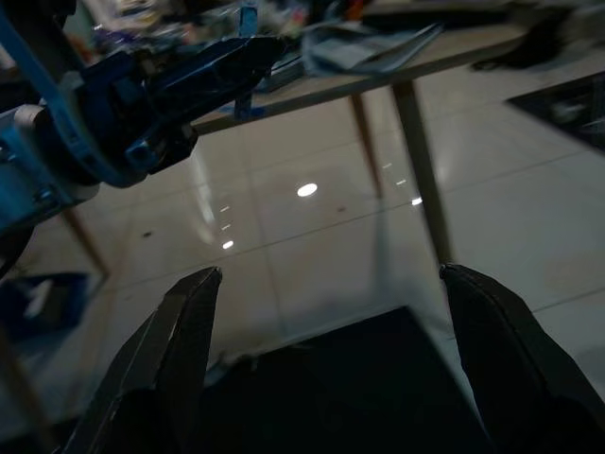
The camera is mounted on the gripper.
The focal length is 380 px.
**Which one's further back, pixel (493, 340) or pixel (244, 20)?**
Pixel (244, 20)

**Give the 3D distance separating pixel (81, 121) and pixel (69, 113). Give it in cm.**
0.6 centimetres

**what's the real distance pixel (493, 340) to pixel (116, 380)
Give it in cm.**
7.4 centimetres

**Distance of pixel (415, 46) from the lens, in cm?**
57.5 centimetres

